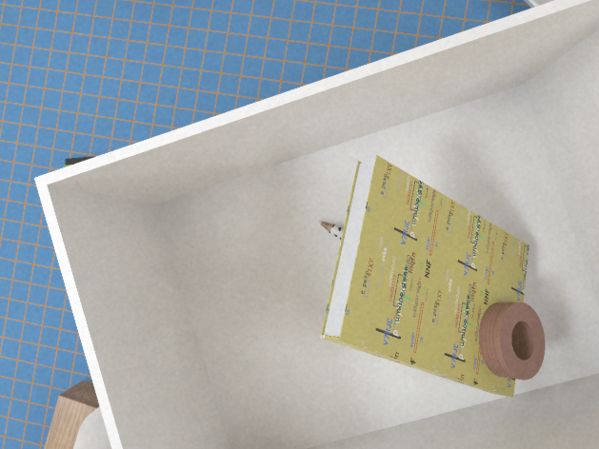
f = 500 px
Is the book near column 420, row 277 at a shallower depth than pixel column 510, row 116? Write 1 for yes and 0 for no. 1
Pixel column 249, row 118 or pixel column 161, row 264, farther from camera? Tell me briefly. Pixel column 161, row 264, by depth.
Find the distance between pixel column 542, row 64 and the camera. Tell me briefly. Its depth is about 44.0 centimetres.
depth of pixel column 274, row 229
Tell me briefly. Roughly 52.1 centimetres from the viewpoint.
